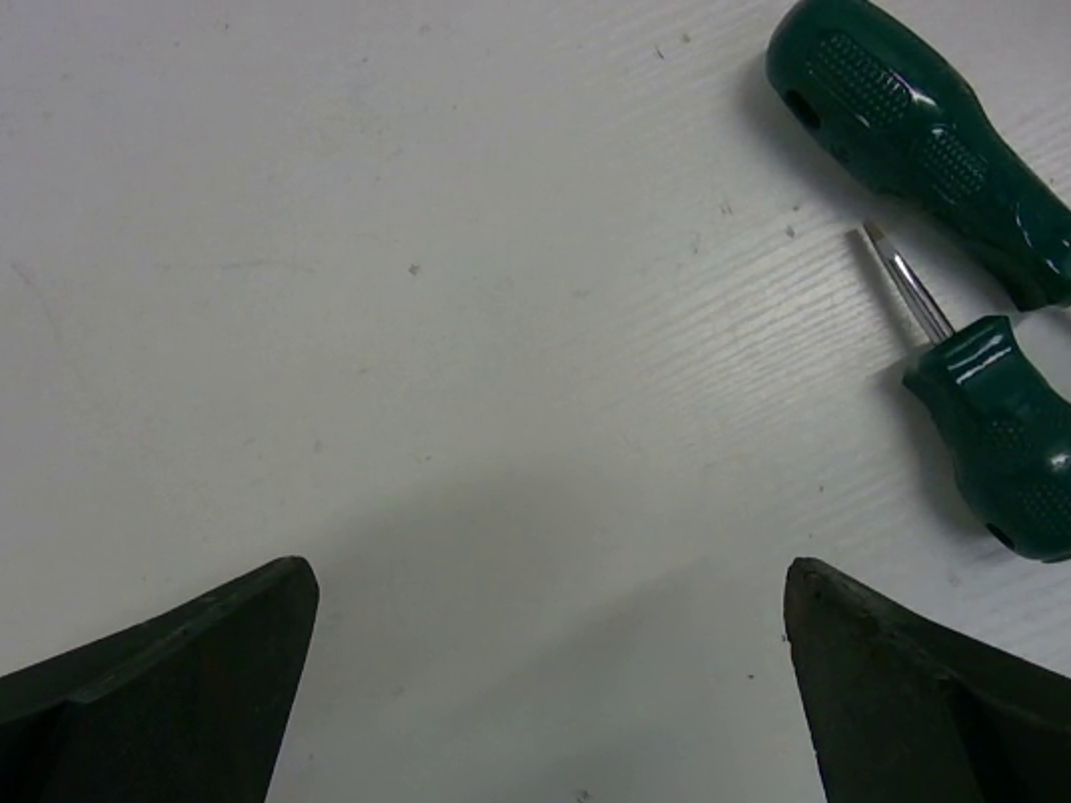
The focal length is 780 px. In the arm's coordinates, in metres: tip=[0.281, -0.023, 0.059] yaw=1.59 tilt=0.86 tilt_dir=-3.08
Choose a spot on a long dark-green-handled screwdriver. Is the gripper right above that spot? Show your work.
Long dark-green-handled screwdriver: at (870, 88)
Going straight down, the gripper lands at: (566, 545)
Gap right in the picture ≈ 0.071 m
Gap up in the picture ≈ 0.106 m
Picture right, in the arm's axes = (cos(yaw), sin(yaw)) = (cos(1.59), sin(1.59)) = (-0.019, 1.000)
Picture up, in the arm's axes = (-sin(yaw), cos(yaw)) = (-1.000, -0.019)
Move = gap right × picture right + gap up × picture up = 0.071 × (-0.019, 1.000) + 0.106 × (-1.000, -0.019) = (-0.107, 0.069) m
Goal = tip + move = (0.281, -0.023) + (-0.107, 0.069) = (0.174, 0.046) m
Length of the move = √((-0.107)² + 0.069²) = 0.127 m
Lined up (within 0.02 m)? 0.127 ≥ 0.02, so no
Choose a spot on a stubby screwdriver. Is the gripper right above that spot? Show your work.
Stubby screwdriver: at (1042, 478)
Going straight down, the gripper lands at: (566, 545)
Gap right in the picture ≈ 0.110 m
Gap up in the picture ≈ 0.017 m
Picture right, in the arm's axes = (cos(yaw), sin(yaw)) = (cos(1.59), sin(1.59)) = (-0.019, 1.000)
Picture up, in the arm's axes = (-sin(yaw), cos(yaw)) = (-1.000, -0.019)
Move = gap right × picture right + gap up × picture up = 0.110 × (-0.019, 1.000) + 0.017 × (-1.000, -0.019) = (-0.019, 0.110) m
Goal = tip + move = (0.281, -0.023) + (-0.019, 0.110) = (0.262, 0.087) m
Length of the move = √((-0.019)² + 0.110²) = 0.112 m
Lined up (within 0.02 m)? 0.112 ≥ 0.02, so no
